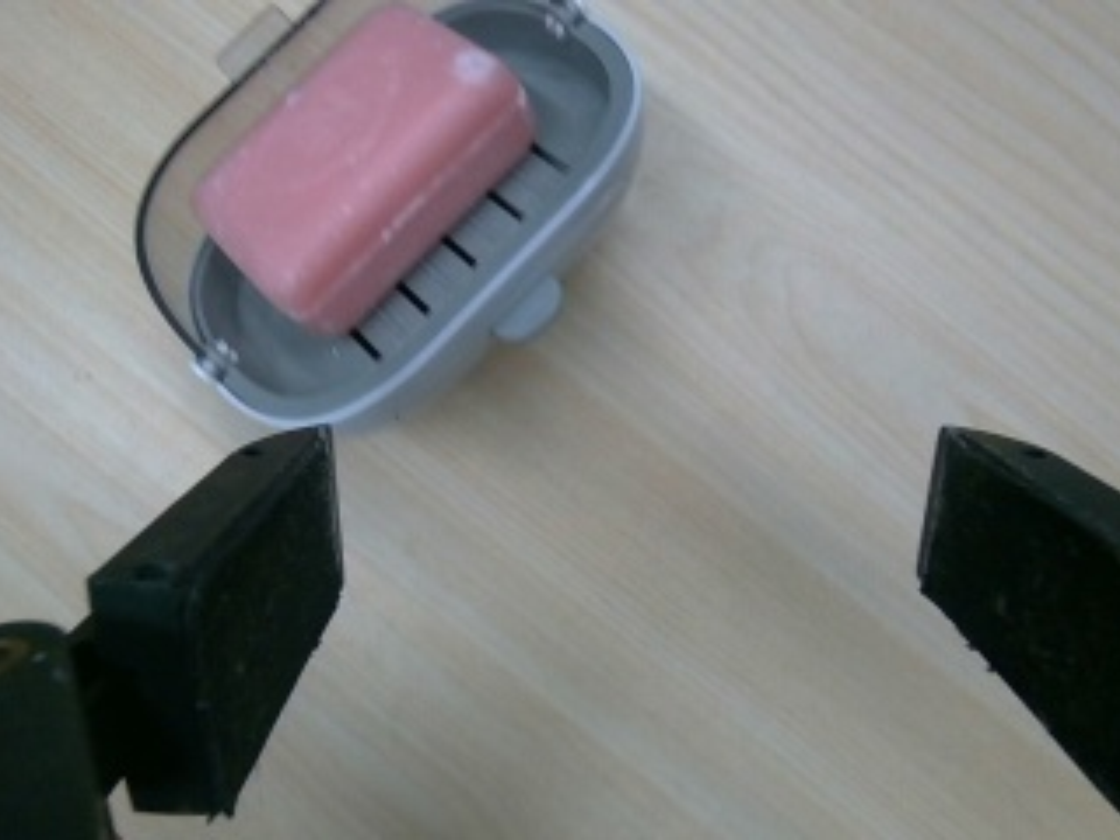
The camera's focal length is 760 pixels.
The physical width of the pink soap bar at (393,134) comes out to 4.9 centimeters.
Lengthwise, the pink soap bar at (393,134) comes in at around 7.3 centimeters.
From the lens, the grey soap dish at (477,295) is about 18.2 centimeters away.
